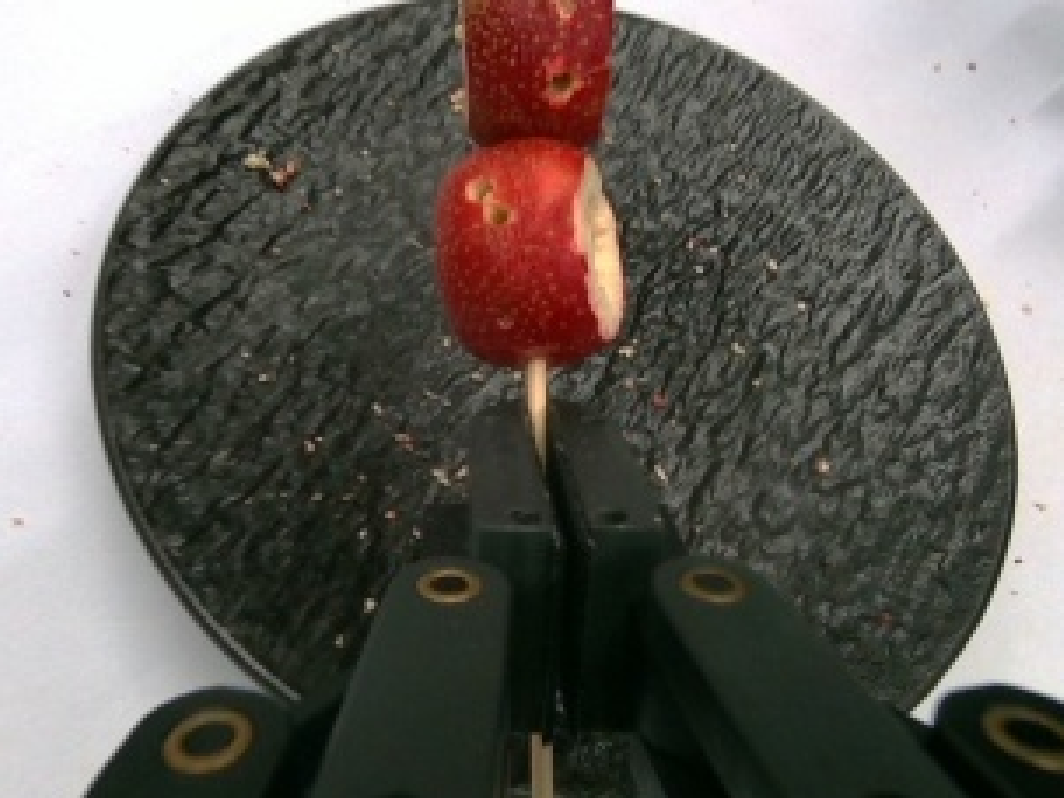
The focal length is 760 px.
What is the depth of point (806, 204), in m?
0.207
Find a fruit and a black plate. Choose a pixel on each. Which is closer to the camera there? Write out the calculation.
Fruit: at (526, 225), depth ≈ 9.0 cm
Black plate: at (799, 390), depth ≈ 18.5 cm
Comparison: 9.0 < 18.5
Closer: fruit
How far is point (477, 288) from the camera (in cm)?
9.4
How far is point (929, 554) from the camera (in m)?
0.161
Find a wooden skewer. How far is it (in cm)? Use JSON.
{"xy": [537, 376], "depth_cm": 10.0}
